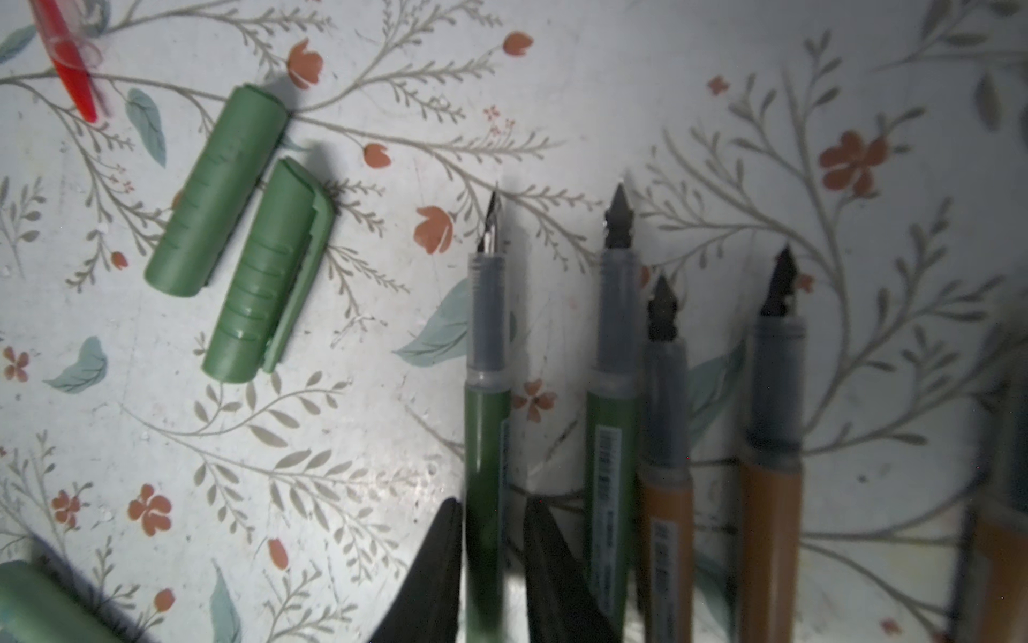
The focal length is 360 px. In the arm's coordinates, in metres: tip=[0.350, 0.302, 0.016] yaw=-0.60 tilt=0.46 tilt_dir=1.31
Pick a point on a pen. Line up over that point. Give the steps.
Pen: pixel (487, 389)
Spot straight below the gripper: (500, 521)
Offset right in the image ≈ -0.002 m
Offset up in the image ≈ 0.035 m
Image right, in the arm's axes = (cos(yaw), sin(yaw)) = (cos(-0.60), sin(-0.60)) = (0.825, -0.565)
Image up, in the arm's axes = (-sin(yaw), cos(yaw)) = (0.565, 0.825)
Move = offset right × image right + offset up × image up = -0.002 × (0.825, -0.565) + 0.035 × (0.565, 0.825) = (0.018, 0.030) m
New position = tip + move = (0.350, 0.302) + (0.018, 0.030) = (0.368, 0.332) m
Distance to move = √(0.018² + 0.030²) = 0.035 m
Lined up before moving (within 0.02 m)? 0.035 ≥ 0.02, so no
